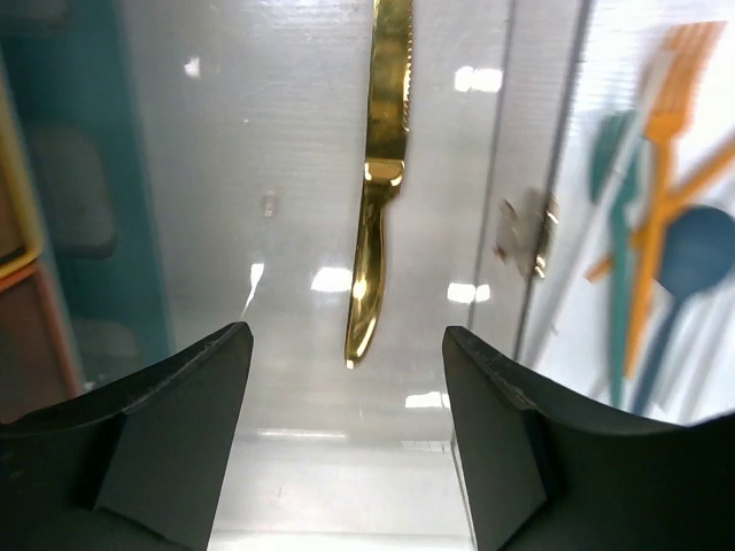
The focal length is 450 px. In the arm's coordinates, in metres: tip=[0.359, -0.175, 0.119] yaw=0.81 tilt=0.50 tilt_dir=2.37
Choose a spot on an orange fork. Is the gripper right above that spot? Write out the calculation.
Orange fork: at (690, 43)
Where the gripper would land: (352, 244)
Gap right in the picture ≈ 0.149 m
Gap up in the picture ≈ 0.096 m
Picture right, in the arm's axes = (cos(yaw), sin(yaw)) = (cos(0.81), sin(0.81)) = (0.689, 0.724)
Picture up, in the arm's axes = (-sin(yaw), cos(yaw)) = (-0.724, 0.689)
Move = gap right × picture right + gap up × picture up = 0.149 × (0.689, 0.724) + 0.096 × (-0.724, 0.689) = (0.033, 0.174) m
Goal = tip + move = (0.359, -0.175) + (0.033, 0.174) = (0.392, -0.001) m
Distance to move = √(0.033² + 0.174²) = 0.177 m
Lined up (within 0.02 m)? 0.177 ≥ 0.02, so no
